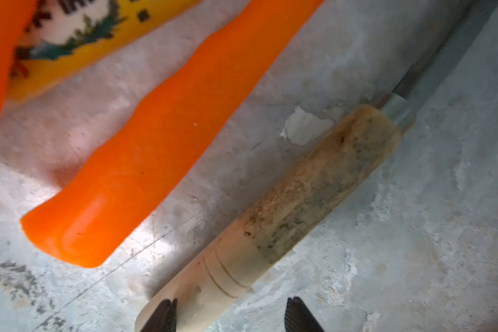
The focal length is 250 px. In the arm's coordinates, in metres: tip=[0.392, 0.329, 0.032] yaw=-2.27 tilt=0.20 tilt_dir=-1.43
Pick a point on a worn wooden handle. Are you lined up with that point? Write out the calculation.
Worn wooden handle: pixel (260, 236)
Spot straight below the gripper: (227, 305)
Offset right in the image ≈ 0.013 m
Offset up in the image ≈ 0.028 m
Image right, in the arm's axes = (cos(yaw), sin(yaw)) = (cos(-2.27), sin(-2.27)) = (-0.644, -0.765)
Image up, in the arm's axes = (-sin(yaw), cos(yaw)) = (0.765, -0.644)
Move = offset right * image right + offset up * image up = 0.013 * (-0.644, -0.765) + 0.028 * (0.765, -0.644) = (0.013, -0.028) m
Goal = tip + move = (0.392, 0.329) + (0.013, -0.028) = (0.405, 0.301) m
Distance to move = sqrt(0.013^2 + (-0.028)^2) = 0.031 m
Lined up (within 0.02 m)? 0.031 >= 0.02, so no
